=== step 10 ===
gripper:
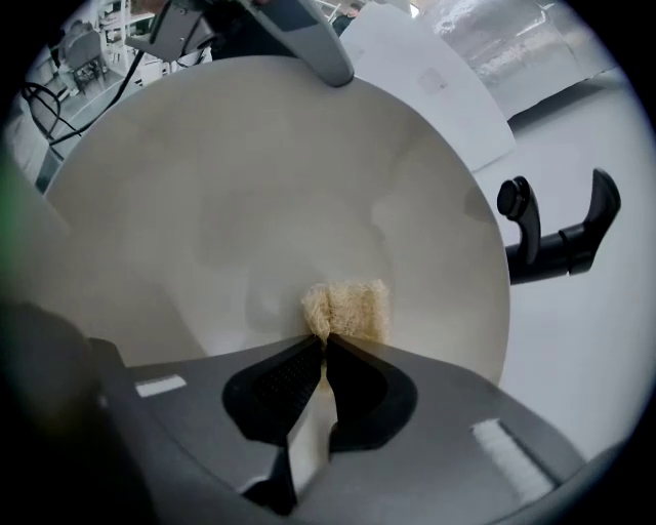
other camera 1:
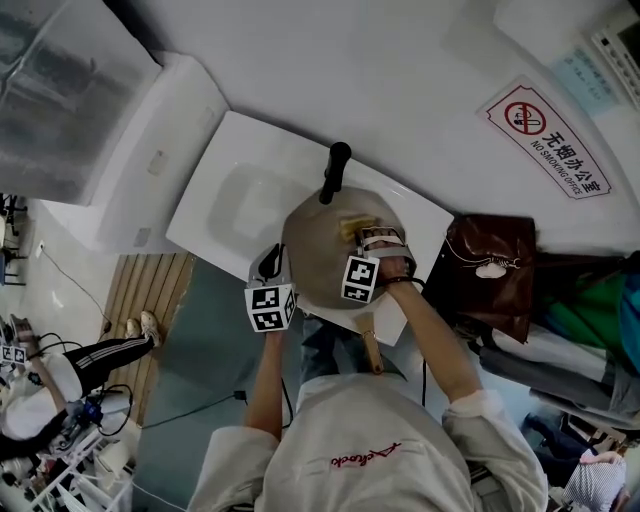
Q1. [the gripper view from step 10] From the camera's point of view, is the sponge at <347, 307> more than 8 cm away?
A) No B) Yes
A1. B

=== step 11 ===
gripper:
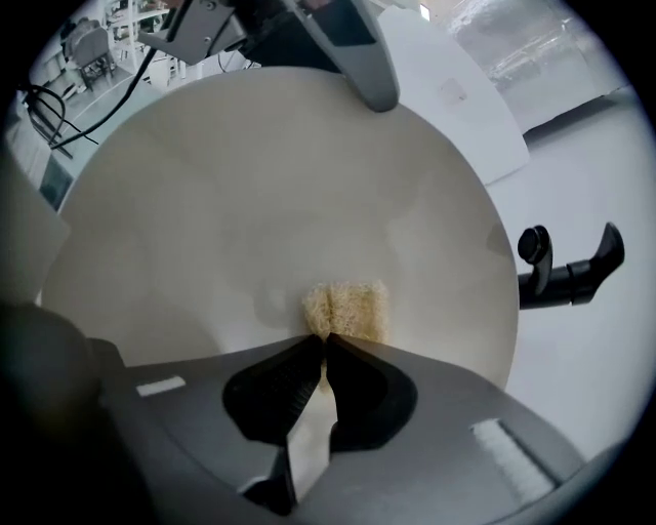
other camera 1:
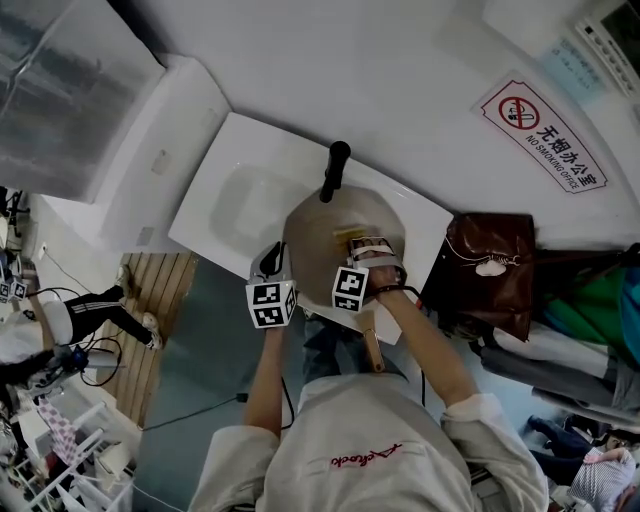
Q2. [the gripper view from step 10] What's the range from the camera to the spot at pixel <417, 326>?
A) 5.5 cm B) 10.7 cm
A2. B

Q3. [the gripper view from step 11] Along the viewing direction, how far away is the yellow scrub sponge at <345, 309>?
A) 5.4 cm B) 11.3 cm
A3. B

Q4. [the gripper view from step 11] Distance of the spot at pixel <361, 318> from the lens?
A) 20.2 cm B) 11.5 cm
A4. B

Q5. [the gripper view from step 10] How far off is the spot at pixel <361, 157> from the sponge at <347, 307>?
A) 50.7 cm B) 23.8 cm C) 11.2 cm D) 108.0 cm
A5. C

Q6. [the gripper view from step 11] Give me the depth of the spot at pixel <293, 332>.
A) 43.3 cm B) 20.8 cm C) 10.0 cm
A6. C

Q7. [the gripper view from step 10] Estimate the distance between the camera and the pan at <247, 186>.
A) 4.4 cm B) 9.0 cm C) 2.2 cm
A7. B

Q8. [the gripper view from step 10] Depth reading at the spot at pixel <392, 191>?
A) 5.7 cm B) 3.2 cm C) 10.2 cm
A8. C

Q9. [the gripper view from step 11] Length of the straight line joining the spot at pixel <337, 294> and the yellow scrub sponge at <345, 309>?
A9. 1.3 cm

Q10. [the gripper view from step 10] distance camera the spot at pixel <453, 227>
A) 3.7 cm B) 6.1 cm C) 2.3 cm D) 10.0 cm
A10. D

